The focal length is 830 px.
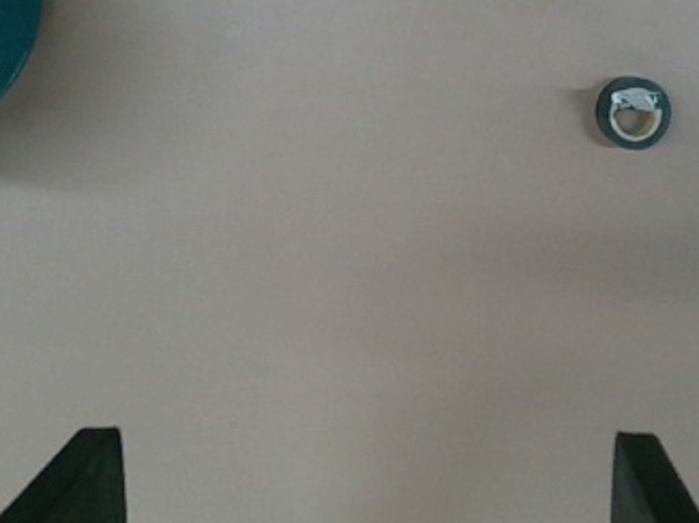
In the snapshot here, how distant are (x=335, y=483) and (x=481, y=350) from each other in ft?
0.554

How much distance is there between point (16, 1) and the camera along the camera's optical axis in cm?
57.0

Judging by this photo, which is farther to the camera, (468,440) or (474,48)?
(468,440)

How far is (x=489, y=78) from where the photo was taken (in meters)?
0.600

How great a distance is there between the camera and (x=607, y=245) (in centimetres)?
63.1

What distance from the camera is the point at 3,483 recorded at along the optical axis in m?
0.744

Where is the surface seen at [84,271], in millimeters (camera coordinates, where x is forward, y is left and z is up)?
(678, 207, -6)

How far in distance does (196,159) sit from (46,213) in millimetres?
127

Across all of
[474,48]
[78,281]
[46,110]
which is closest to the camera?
[474,48]

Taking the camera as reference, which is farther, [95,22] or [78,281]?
[78,281]

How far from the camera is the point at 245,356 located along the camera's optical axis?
2.259ft

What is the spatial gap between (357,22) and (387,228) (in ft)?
0.518

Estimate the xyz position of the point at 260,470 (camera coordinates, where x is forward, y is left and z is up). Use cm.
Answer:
(71.9, 7.2, -17.1)

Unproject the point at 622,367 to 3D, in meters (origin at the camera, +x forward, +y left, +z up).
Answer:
(0.661, -0.219, -0.084)

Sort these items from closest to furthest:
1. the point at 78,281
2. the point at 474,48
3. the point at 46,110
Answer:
the point at 474,48, the point at 46,110, the point at 78,281

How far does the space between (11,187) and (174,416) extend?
0.735 ft

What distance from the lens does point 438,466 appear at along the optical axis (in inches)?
27.70

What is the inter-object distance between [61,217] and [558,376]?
16.21 inches

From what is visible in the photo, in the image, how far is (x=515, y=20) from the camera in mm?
585

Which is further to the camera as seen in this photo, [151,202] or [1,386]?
[1,386]

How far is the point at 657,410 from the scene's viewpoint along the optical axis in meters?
0.670

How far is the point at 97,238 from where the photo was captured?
0.669 m

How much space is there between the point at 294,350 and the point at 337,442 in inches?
3.44
